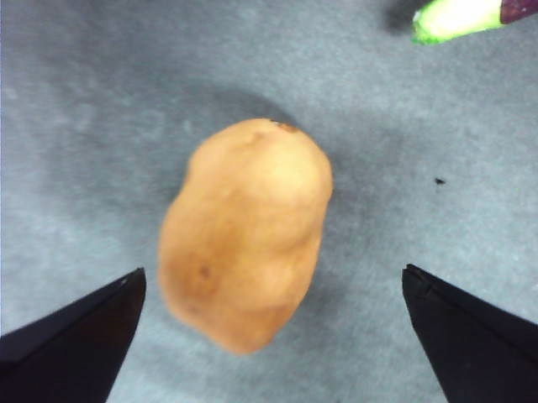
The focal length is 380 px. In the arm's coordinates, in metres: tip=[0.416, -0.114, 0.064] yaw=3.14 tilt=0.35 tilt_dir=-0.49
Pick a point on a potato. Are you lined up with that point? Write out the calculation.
Potato: pixel (247, 232)
Going straight down, the gripper lands at: (277, 276)
Gap right in the image ≈ -0.009 m
Gap up in the image ≈ 0.016 m
Image right, in the arm's axes = (cos(yaw), sin(yaw)) = (cos(3.14), sin(3.14)) = (-1.000, 0.002)
Image up, in the arm's axes = (-sin(yaw), cos(yaw)) = (-0.002, -1.000)
Move = gap right * image right + gap up * image up = -0.009 * (-1.000, 0.002) + 0.016 * (-0.002, -1.000) = (0.009, -0.016) m
Goal = tip + move = (0.416, -0.114) + (0.009, -0.016) = (0.425, -0.130) m
Distance to move = sqrt(0.009^2 + (-0.016)^2) = 0.018 m
Lined up (within 0.02 m)? 0.018 < 0.02, so yes
